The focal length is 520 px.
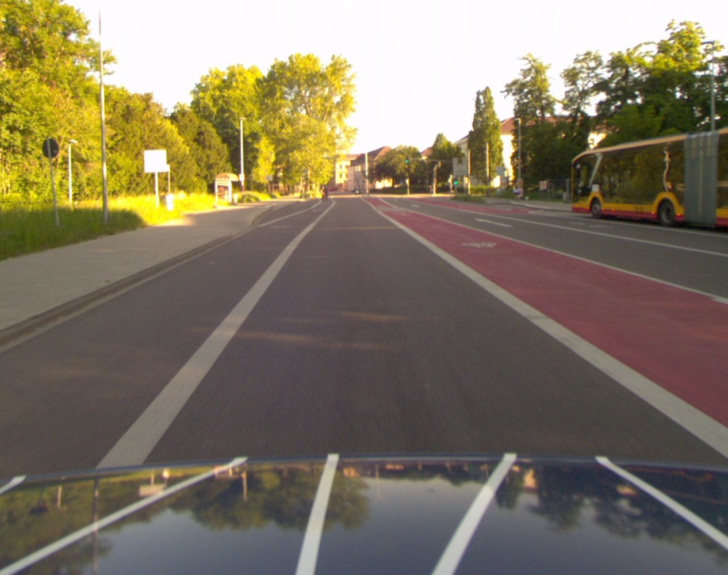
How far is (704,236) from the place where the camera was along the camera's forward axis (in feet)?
54.4

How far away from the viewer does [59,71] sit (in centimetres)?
3305

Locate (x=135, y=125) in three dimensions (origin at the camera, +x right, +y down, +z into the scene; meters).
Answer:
(-30.92, -21.64, 65.91)

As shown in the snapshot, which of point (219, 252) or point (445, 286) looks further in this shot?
point (219, 252)

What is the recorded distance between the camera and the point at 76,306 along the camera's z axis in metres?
7.36

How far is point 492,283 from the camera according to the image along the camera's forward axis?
29.1 ft

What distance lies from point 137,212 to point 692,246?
62.2ft

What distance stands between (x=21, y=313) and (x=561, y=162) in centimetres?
5666

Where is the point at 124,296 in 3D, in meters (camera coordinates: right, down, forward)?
(-3.98, 0.13, 8.55)

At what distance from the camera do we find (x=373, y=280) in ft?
30.7

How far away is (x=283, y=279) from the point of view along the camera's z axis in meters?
9.74

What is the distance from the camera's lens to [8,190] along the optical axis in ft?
93.1

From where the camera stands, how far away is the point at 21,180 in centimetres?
2781

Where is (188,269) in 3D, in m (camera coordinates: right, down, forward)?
(-3.77, -0.40, 11.03)

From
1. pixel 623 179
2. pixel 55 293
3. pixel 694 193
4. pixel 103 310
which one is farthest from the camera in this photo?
pixel 623 179

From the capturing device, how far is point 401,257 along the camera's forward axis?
39.8 ft

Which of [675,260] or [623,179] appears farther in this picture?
[623,179]

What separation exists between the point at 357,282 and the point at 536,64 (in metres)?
62.1

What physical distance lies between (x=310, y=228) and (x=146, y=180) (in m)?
54.9

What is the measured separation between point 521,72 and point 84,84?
4881cm

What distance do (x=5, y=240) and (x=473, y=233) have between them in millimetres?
13036

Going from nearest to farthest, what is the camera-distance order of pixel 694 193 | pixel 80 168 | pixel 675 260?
pixel 675 260
pixel 694 193
pixel 80 168

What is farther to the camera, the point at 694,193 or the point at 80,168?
the point at 80,168
